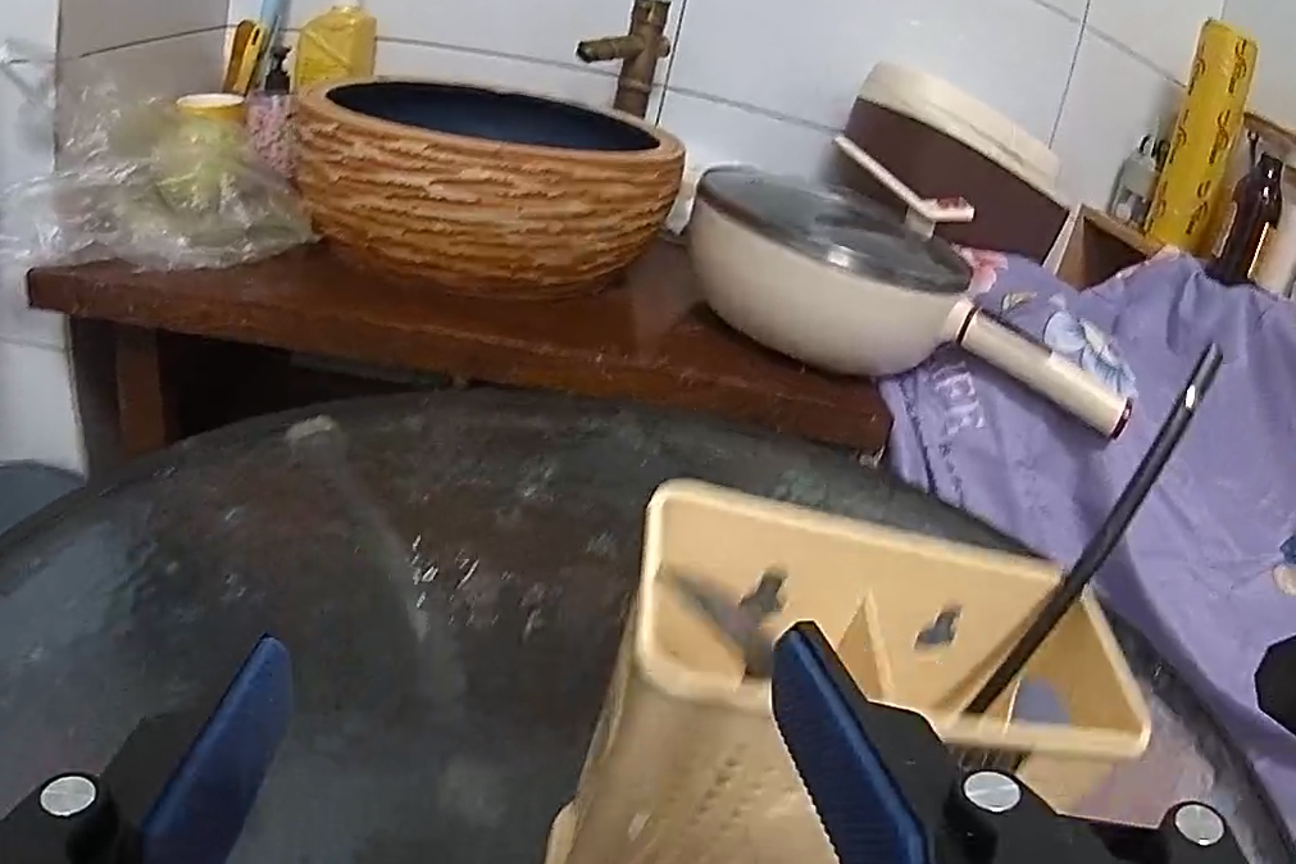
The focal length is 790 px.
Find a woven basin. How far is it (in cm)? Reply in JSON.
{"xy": [454, 186], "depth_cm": 59.1}
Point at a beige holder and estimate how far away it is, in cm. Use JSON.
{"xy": [689, 851], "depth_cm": 18.6}
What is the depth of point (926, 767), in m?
0.073
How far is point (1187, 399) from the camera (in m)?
0.181
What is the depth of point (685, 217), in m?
0.924
